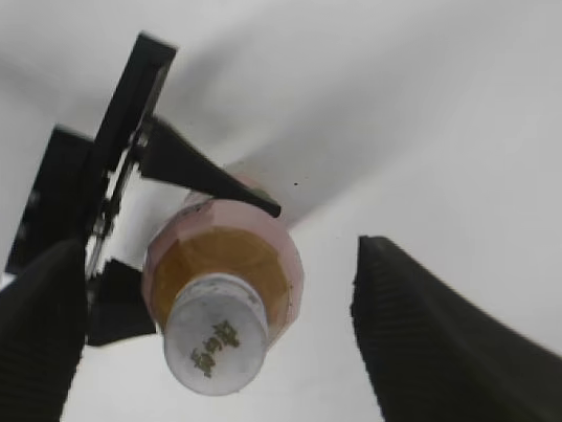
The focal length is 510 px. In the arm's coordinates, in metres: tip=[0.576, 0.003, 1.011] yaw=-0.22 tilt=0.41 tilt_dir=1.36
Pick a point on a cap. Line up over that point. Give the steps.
Cap: pixel (215, 346)
Going straight down, the gripper lands at: (222, 243)
Gap right in the image ≈ -0.003 m
Gap up in the image ≈ -0.020 m
Image right, in the arm's axes = (cos(yaw), sin(yaw)) = (cos(-0.22), sin(-0.22)) = (0.976, -0.218)
Image up, in the arm's axes = (-sin(yaw), cos(yaw)) = (0.218, 0.976)
Move = gap right × image right + gap up × image up = -0.003 × (0.976, -0.218) + (-0.020) × (0.218, 0.976) = (-0.007, -0.019) m
Target = tip + move = (0.576, 0.003) + (-0.007, -0.019) = (0.569, -0.016) m
Distance to move = √((-0.007)² + (-0.019)²) = 0.02025 m
Already lined up (within 0.02 m)? 0.02025 ≥ 0.02, so no
